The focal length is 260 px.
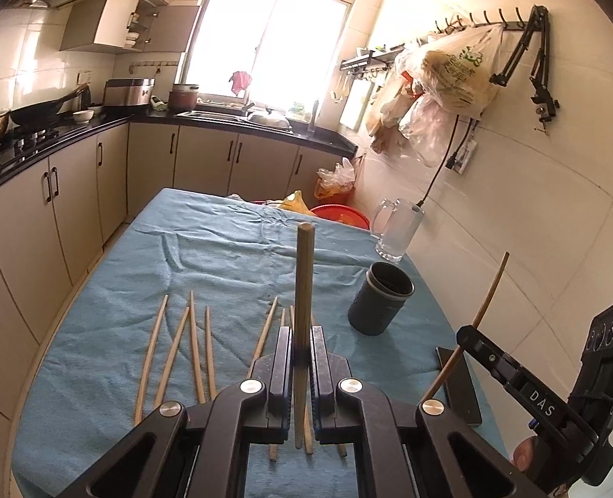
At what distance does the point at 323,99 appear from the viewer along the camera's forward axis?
5.889 feet

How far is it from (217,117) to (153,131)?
0.428 meters

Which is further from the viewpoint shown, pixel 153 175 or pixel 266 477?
pixel 153 175

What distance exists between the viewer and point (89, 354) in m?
0.222

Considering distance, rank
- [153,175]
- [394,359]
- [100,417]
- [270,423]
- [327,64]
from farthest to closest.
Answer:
1. [327,64]
2. [153,175]
3. [394,359]
4. [100,417]
5. [270,423]

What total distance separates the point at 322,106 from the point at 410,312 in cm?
179.6

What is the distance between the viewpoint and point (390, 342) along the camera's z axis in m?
0.419

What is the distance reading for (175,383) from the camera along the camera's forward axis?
249mm

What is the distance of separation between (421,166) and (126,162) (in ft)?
5.488

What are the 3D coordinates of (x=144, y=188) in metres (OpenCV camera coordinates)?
(-1.063, -0.418, 1.476)

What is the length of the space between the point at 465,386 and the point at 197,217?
2.118ft

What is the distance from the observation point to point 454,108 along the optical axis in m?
0.600

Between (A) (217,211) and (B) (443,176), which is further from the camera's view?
(B) (443,176)

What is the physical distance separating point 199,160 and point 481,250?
1511mm

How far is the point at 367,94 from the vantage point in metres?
1.425

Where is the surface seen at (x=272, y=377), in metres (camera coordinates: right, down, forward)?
(-0.012, 0.044, 0.082)

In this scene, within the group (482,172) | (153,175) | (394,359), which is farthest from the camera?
(153,175)

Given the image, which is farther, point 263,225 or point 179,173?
point 179,173

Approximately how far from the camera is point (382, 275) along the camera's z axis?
1.423 ft

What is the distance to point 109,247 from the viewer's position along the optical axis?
1.326 m

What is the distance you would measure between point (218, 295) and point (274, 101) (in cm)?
191.9

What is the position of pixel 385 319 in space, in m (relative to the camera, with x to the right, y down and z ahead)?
(0.129, 0.113, 0.402)

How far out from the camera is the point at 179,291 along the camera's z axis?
0.369 metres
